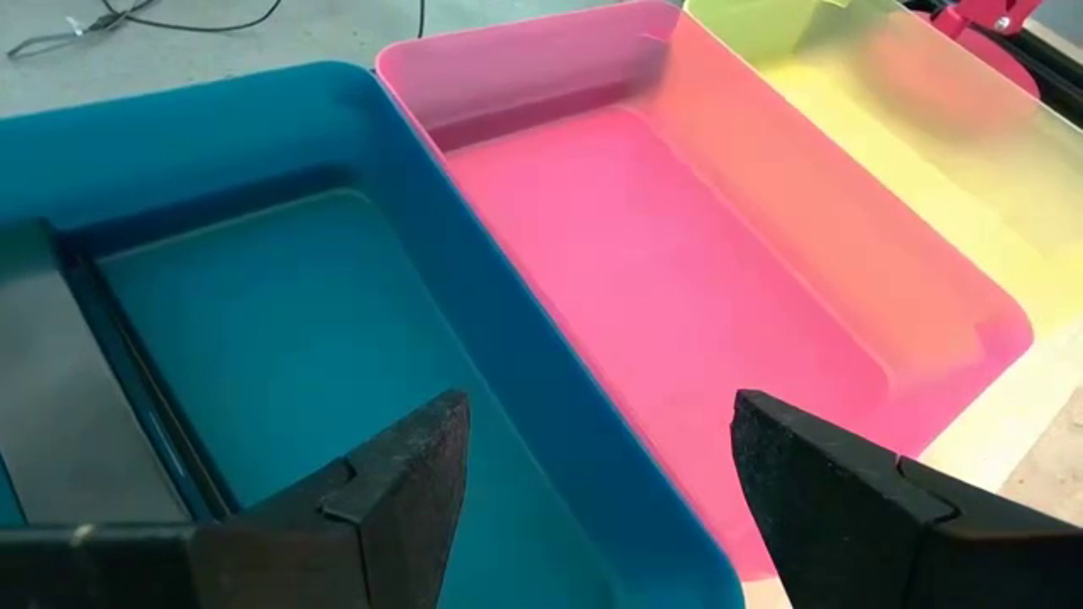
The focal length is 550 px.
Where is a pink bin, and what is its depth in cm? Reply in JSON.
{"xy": [728, 263], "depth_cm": 30.6}
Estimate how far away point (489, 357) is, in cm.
22.4
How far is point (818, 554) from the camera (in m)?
0.08
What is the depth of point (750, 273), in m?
0.30
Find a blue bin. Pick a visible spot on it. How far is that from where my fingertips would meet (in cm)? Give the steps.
Where the fingertips would meet: pixel (596, 406), depth ≈ 11.0 cm
Blue bin: pixel (325, 296), depth ≈ 24.2 cm
Forward = object depth - fingertip depth = 24.2 - 11.0 = 13.2 cm
Right of the fingertips ≈ -10.8 cm
Down from the fingertips ≈ -2.5 cm
Straight-line distance = √(forward² + right² + down²) = √(13.2² + (-10.8)² + (-2.5)²) = 17.2 cm
